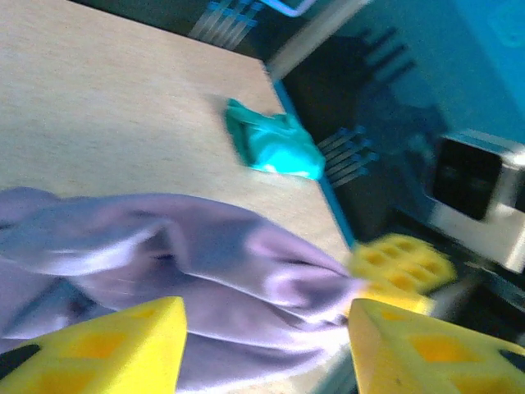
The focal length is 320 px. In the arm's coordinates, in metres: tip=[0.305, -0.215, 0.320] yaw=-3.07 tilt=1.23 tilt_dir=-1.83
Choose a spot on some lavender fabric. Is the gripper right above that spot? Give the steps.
Lavender fabric: at (267, 297)
Going straight down, the gripper lands at: (27, 385)
Gap right in the picture ≈ 0.023 m
Gap up in the picture ≈ 0.017 m
Picture right, in the arm's axes = (cos(yaw), sin(yaw)) = (cos(-3.07), sin(-3.07)) = (-0.997, -0.072)
Picture up, in the arm's axes = (-sin(yaw), cos(yaw)) = (0.072, -0.997)
Move = gap right × picture right + gap up × picture up = 0.023 × (-0.997, -0.072) + 0.017 × (0.072, -0.997) = (-0.022, -0.019) m
Goal = tip + move = (0.305, -0.215) + (-0.022, -0.019) = (0.283, -0.234) m
Length of the move = √((-0.022)² + (-0.019)²) = 0.029 m
Lined up (within 0.02 m)? 0.029 ≥ 0.02, so no
